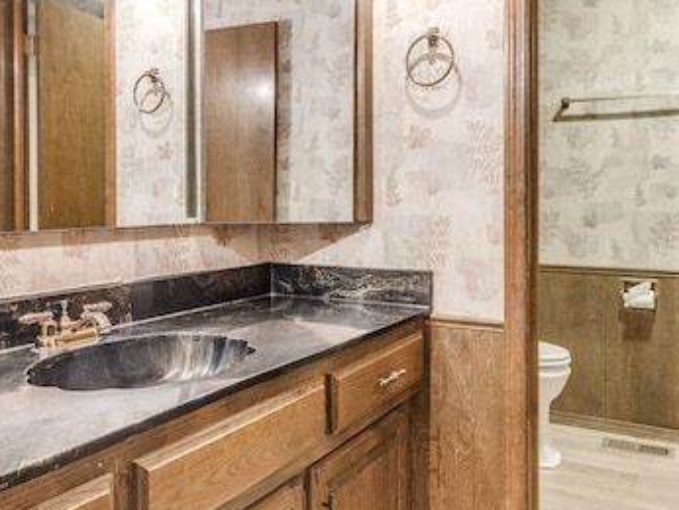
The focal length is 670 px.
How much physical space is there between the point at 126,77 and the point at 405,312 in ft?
3.42

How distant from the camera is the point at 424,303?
208 centimetres

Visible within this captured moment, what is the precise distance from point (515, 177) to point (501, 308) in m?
0.38

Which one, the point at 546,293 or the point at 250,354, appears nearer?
the point at 250,354

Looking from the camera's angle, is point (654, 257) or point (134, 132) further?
point (654, 257)

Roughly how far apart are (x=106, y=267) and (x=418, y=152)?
98 cm

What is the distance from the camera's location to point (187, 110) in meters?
1.95

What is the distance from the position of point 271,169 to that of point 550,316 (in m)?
2.09

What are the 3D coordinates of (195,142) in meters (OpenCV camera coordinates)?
(-0.44, -0.34, 1.98)

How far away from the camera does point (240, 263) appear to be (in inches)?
87.8

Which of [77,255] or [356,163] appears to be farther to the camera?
[356,163]

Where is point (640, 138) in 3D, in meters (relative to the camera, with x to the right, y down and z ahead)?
(1.49, -0.59, 3.34)

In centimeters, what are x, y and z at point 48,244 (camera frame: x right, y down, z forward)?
(-71, -3, 160)

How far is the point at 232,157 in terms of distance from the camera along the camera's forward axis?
2058 millimetres

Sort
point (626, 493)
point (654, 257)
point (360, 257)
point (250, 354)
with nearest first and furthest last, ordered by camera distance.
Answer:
point (250, 354), point (360, 257), point (626, 493), point (654, 257)

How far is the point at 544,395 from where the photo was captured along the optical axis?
114 inches

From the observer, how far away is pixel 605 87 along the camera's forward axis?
3.40 metres

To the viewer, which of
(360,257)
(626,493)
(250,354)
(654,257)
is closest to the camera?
(250,354)

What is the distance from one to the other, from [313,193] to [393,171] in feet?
0.88

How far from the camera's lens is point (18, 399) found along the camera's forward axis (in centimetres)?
112

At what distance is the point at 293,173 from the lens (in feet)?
7.11

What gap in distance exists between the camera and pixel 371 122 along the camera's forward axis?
83.5 inches

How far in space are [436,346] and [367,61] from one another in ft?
2.99
